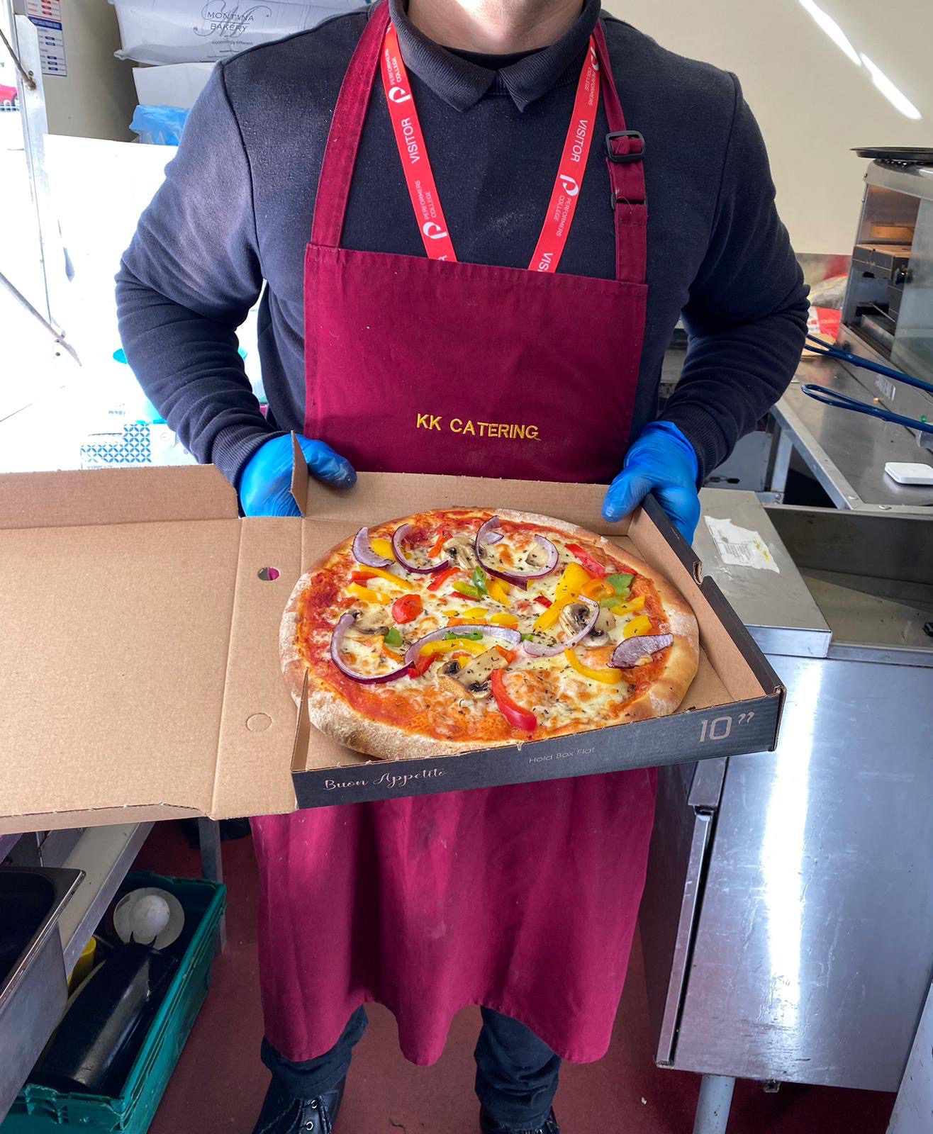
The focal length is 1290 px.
**From the viewpoint of this shot, is the blue nitrile glove seen at <658, 476> under 100cm away?
A: No B: Yes**
B

**Distance of the red onion slice seen at <453, 629> from the lens?
A: 37cm B: 55cm C: 82cm D: 25cm**
C

**The round pizza further away than the point at <917, 903>?
A: Yes B: No**
B

**please estimate depth for the point at <241, 567>
A: 82cm B: 128cm**
A

**How far off is the point at <590, 234> from whoever took this picture?
A: 44cm B: 81cm C: 24cm**
B

**Distance from camera to the point at <118, 626>: does it exceed 110cm?
A: No B: Yes**
A

**how far away is the blue nitrile glove seen at <658, 476> from the red onion slice seen at <453, 629>
A: 17cm B: 30cm C: 55cm**
A

